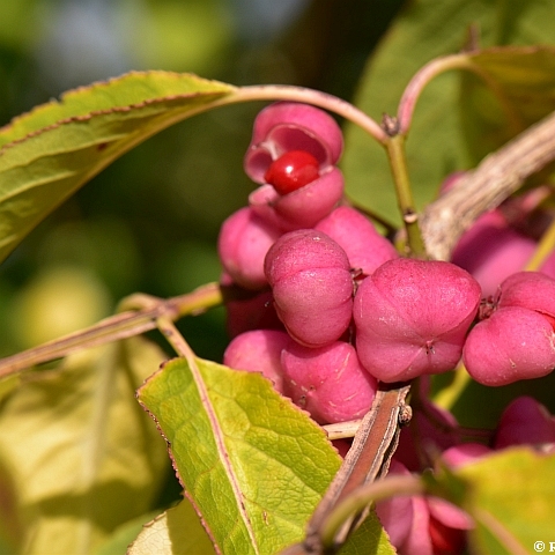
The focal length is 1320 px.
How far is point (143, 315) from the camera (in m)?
0.14
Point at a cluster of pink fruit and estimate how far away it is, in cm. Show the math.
Pixel: (361, 287)
Endpoints: (229, 217), (534, 377)
Size in pixels = √((534 - 229)² + (377 - 217)²) = 344 px
Actual size ≈ 3.2 cm
Distance = focal length × actual size / size in pixels = 1320 × 3.2 / 344 = 12.3 cm
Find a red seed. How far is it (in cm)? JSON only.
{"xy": [291, 171], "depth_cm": 13.2}
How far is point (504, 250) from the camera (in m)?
0.16
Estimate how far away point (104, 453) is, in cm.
17.0
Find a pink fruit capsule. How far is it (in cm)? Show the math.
Pixel: (413, 318)
Endpoints: (364, 365), (463, 269)
Size in pixels = √((463 - 364)² + (365 - 269)²) = 138 px
Actual size ≈ 1.3 cm
Distance = focal length × actual size / size in pixels = 1320 × 1.3 / 138 = 12.4 cm
